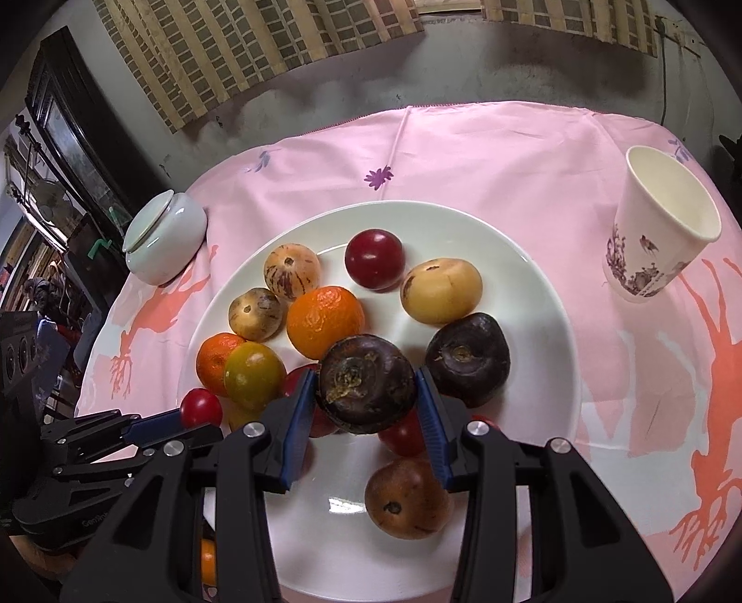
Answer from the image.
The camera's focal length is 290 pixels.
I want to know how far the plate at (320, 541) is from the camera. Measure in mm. around 120 millimeters
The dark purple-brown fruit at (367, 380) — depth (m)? around 0.108 meters
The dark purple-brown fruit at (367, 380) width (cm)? around 3.8 centimeters
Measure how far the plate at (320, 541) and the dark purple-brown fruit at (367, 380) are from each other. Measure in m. around 0.110 meters
